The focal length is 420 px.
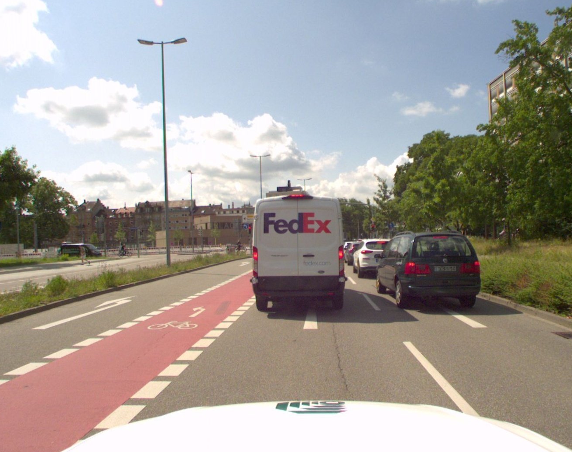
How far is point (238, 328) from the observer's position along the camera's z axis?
7628 millimetres

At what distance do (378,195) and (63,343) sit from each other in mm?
27799

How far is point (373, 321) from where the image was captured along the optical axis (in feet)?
26.2

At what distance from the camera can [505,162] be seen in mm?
29354

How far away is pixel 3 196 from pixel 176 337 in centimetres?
3568

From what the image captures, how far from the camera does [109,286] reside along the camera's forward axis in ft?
47.0

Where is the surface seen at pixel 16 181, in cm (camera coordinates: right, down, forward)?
(-2278, -365, 3714)

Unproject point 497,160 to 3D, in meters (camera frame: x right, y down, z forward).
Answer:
(13.12, -3.99, 25.77)

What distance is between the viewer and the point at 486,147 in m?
29.2

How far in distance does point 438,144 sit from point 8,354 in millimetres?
16319

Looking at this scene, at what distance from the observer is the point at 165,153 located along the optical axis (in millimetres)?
23106

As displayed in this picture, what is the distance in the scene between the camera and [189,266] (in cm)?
2403

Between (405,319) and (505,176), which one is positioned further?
(505,176)

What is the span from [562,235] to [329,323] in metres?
36.4

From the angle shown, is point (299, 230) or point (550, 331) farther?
point (299, 230)

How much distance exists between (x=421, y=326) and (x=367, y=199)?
47082mm

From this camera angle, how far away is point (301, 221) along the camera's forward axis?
29.1 ft

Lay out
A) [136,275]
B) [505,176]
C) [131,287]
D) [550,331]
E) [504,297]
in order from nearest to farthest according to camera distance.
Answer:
1. [550,331]
2. [504,297]
3. [131,287]
4. [136,275]
5. [505,176]

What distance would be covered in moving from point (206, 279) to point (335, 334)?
11.9 meters

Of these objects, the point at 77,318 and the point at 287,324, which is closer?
the point at 287,324

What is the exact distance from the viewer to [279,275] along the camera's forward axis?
8.75 m

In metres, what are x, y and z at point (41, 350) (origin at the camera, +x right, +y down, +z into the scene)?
(-3.57, 1.81, 6.30)

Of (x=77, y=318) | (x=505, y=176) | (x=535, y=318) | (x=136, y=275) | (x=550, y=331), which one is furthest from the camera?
(x=505, y=176)
